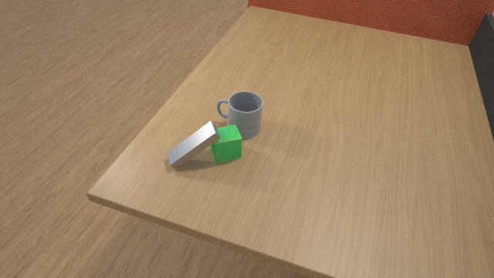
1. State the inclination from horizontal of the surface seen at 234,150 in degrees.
90°
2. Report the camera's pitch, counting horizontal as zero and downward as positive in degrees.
43°
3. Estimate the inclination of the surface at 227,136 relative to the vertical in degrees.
90°
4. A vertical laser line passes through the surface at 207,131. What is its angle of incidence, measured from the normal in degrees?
34°
